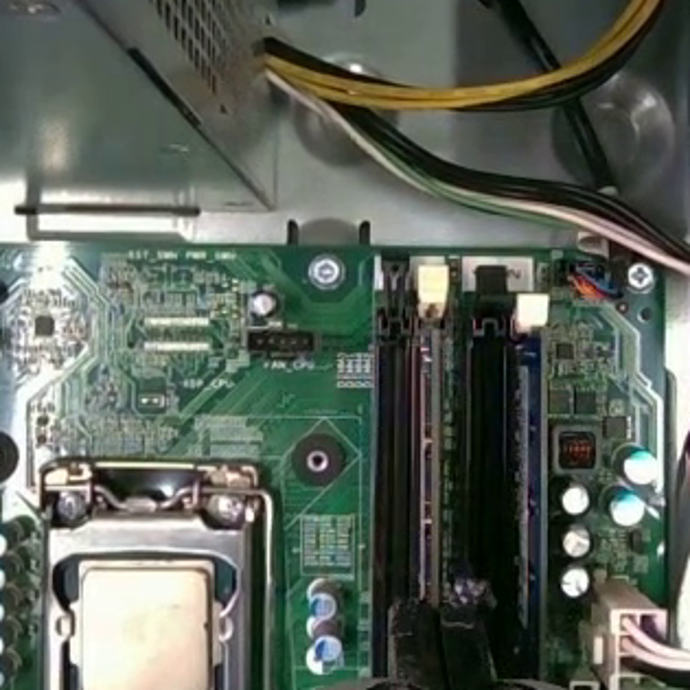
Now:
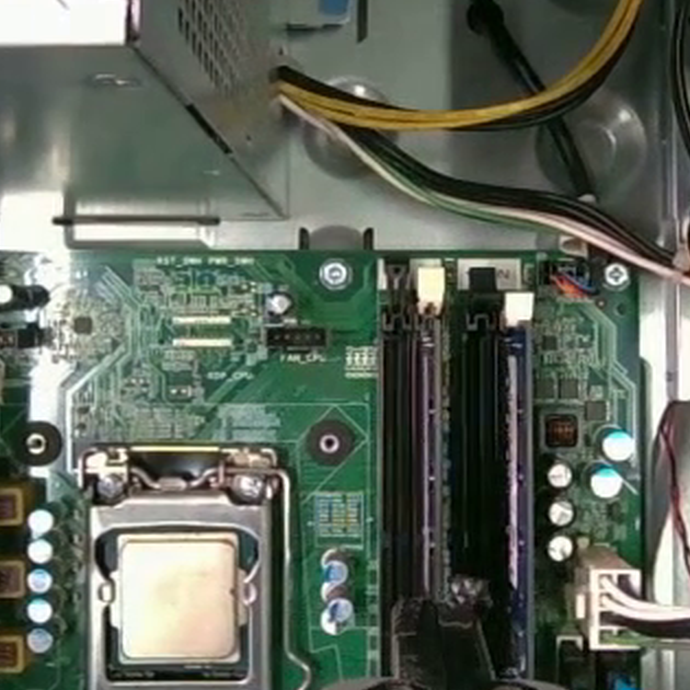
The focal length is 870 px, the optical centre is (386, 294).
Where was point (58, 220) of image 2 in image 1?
[20, 208]
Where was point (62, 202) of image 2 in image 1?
[25, 188]
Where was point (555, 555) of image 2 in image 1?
[569, 589]
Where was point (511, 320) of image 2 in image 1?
[523, 326]
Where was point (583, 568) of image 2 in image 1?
[602, 606]
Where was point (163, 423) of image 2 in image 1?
[132, 436]
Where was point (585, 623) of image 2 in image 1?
[604, 669]
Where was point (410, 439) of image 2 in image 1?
[408, 457]
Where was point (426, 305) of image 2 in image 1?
[427, 307]
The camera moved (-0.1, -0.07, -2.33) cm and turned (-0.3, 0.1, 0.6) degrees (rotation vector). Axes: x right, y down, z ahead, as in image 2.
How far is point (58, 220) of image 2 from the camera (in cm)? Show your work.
In image 1: (20, 208)
Lens distortion: small
Without the rotation = (20, 208) rotated by (0.3, -0.1, -0.6) degrees = (17, 207)
Parallax in x = 17 − 58 = -41 px
Pixels from centre = 17 − 386 = -369 px
Depth = (focal length × move right − pixels from centre × move ahead) ÷ parallax = (870 × (-0.1) − (-369) × (-2.33)) ÷ (-41) = (-87 − 859.77) ÷ (-41) = -946.77 ÷ (-41) = 23.1 cm
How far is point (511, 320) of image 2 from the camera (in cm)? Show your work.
In image 1: (523, 326)
Lens distortion: small
Without the rotation = (523, 326) rotated by (0.3, -0.1, -0.6) degrees = (522, 320)
Parallax in x = 522 − 511 = 11 px
Pixels from centre = 522 − 386 = 136 px
Depth = (focal length × move right − pixels from centre × move ahead) ÷ parallax = (870 × (-0.1) − 136 × (-2.33)) ÷ 11 = (-87 − (-316.88)) ÷ 11 = 229.88 ÷ 11 = 20.9 cm
